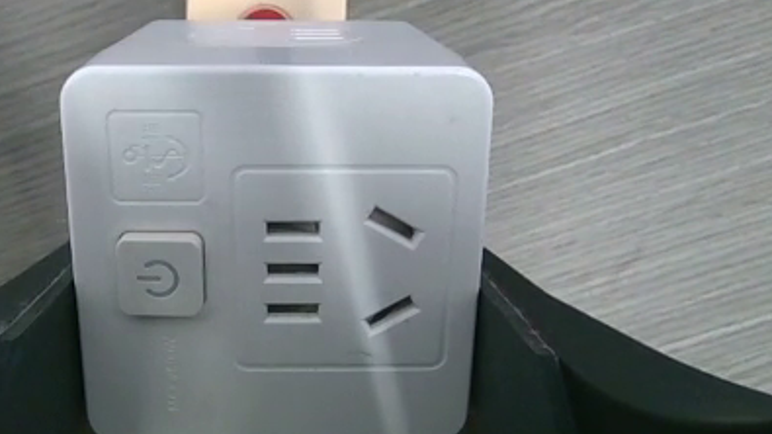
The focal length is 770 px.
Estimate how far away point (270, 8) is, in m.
0.214
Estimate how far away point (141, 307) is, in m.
0.108
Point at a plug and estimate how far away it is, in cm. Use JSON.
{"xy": [278, 180], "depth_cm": 10.6}
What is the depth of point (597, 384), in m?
0.076
